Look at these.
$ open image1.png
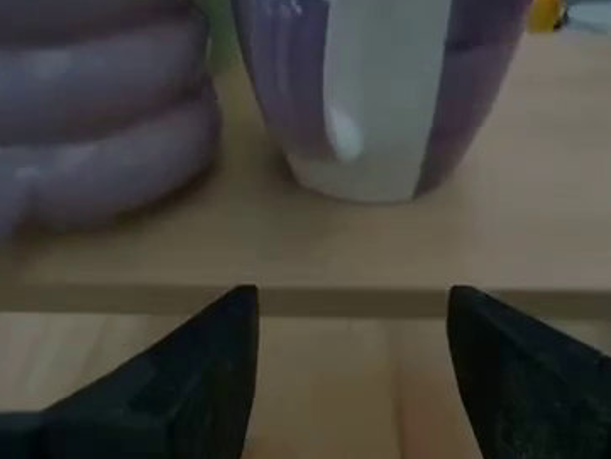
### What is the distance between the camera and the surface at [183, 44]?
13.8 centimetres.

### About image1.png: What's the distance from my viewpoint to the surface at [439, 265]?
14.7 centimetres.

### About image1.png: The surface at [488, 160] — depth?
18.8 centimetres.

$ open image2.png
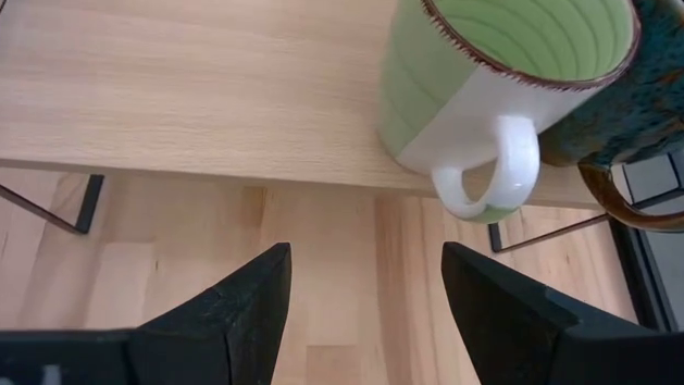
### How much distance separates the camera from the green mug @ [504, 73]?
11.5 centimetres.

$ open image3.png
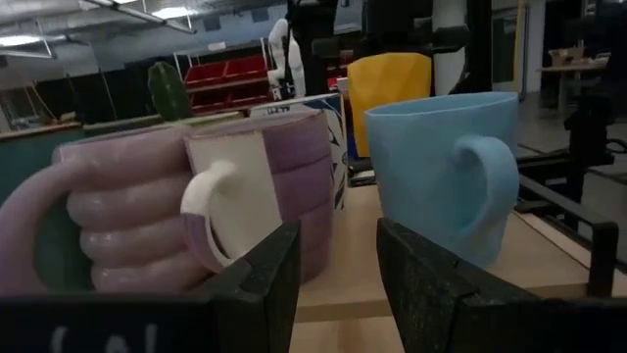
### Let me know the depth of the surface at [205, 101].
307.1 centimetres.

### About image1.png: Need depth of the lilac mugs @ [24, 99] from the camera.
12.1 centimetres.

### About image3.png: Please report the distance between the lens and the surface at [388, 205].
19.9 centimetres.

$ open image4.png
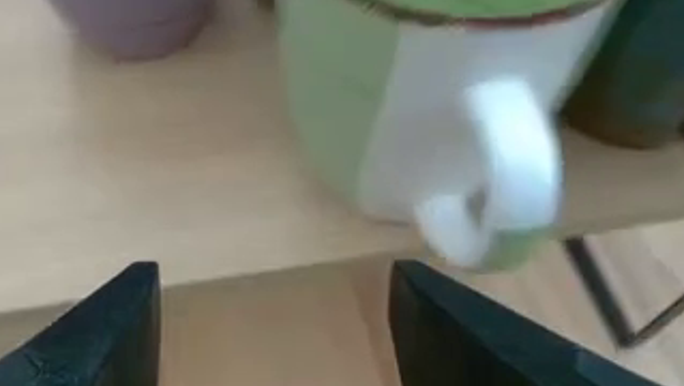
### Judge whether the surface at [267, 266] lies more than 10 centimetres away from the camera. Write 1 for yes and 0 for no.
1

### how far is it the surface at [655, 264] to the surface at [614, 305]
3.8 centimetres.

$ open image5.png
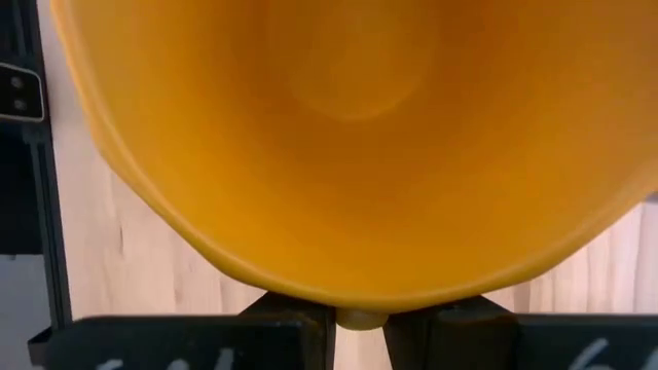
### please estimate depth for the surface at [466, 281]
6.3 centimetres.

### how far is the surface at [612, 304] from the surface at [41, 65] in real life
62.2 centimetres.

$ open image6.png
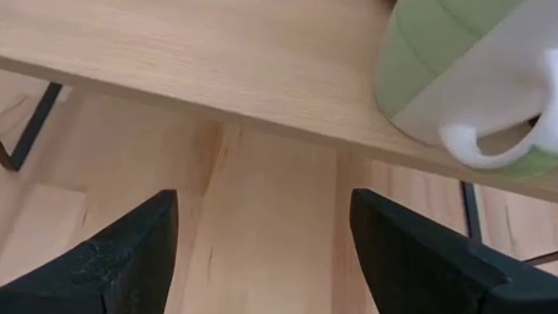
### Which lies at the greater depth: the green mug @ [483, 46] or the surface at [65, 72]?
The surface at [65, 72].

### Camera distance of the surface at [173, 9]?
22.6 centimetres.

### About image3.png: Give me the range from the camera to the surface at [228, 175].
15.8 centimetres.

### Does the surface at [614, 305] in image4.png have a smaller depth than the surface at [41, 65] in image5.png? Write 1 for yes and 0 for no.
0

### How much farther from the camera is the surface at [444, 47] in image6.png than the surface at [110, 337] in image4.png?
9.2 centimetres.

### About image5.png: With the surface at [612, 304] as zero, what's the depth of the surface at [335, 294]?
-29.6 centimetres.

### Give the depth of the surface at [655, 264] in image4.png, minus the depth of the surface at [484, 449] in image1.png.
33.0 centimetres.

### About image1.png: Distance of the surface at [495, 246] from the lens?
15.2 centimetres.

